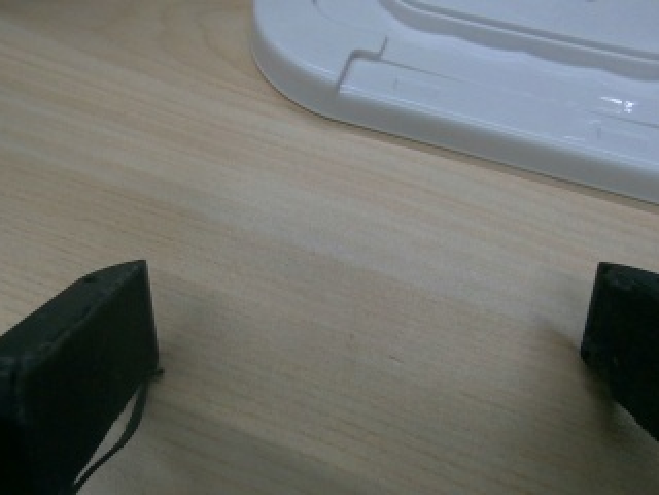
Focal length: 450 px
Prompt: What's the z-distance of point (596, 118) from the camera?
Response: 11.9 centimetres

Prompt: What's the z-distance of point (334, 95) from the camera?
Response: 12.4 centimetres

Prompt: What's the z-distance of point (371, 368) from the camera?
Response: 9.6 centimetres

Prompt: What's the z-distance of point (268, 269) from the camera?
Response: 10.6 centimetres

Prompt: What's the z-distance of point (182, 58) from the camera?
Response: 14.0 centimetres

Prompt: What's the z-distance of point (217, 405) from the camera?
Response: 9.2 centimetres

